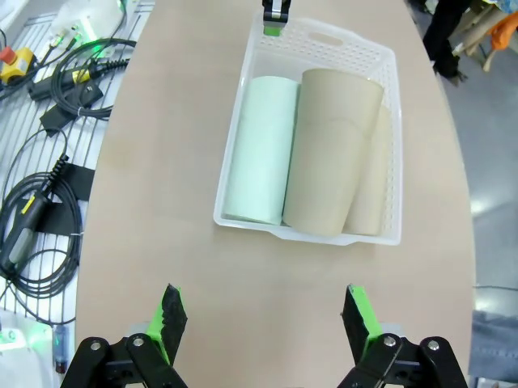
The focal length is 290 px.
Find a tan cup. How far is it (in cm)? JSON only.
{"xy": [332, 162], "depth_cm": 26.6}
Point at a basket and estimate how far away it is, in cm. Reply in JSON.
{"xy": [388, 154], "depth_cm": 34.4}
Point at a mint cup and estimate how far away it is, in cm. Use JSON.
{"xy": [261, 149], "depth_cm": 30.0}
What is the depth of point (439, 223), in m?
0.41
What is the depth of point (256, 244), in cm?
35.8
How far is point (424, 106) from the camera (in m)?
0.47
